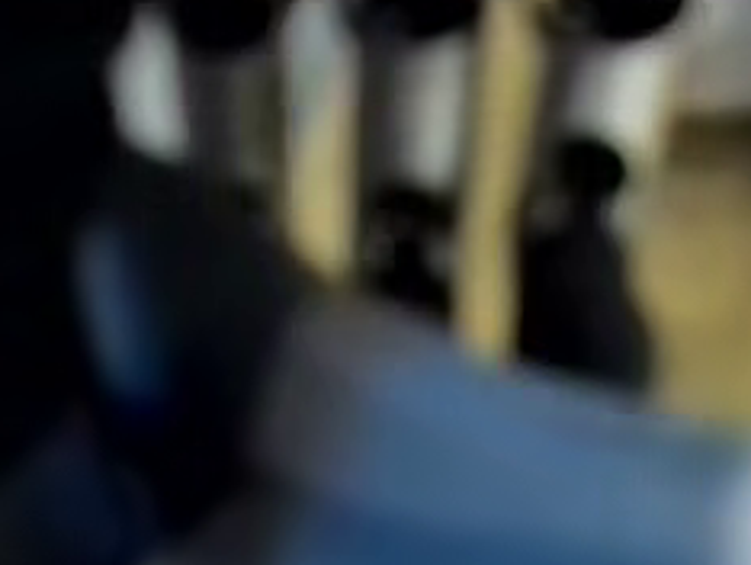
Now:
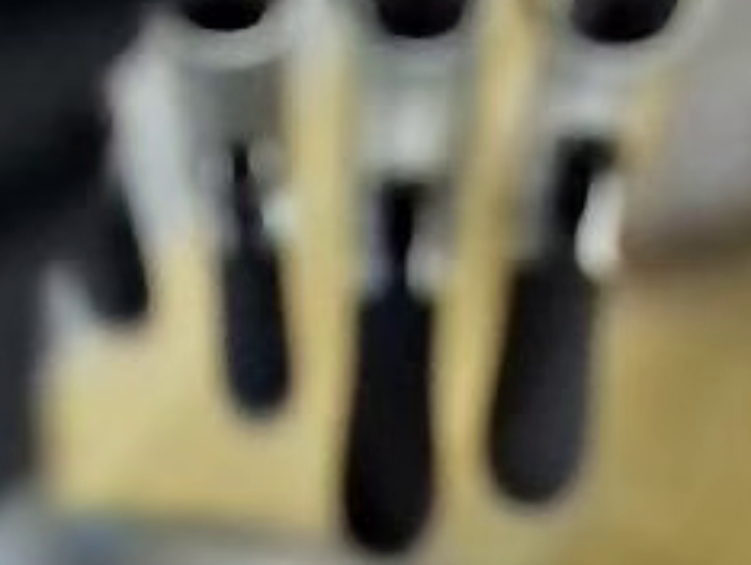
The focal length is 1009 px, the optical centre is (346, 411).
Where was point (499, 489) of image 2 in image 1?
moved
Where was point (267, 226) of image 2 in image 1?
moved
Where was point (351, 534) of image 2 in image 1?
moved
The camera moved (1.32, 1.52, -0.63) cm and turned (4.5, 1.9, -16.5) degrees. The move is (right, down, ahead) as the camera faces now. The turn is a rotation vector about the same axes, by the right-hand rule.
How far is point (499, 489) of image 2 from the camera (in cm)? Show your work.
Same point in image 1: it moved, so can't triangulate
Depth ≈ 13.2 cm
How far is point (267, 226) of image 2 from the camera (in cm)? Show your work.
Same point in image 1: it moved, so can't triangulate
Depth ≈ 13.5 cm
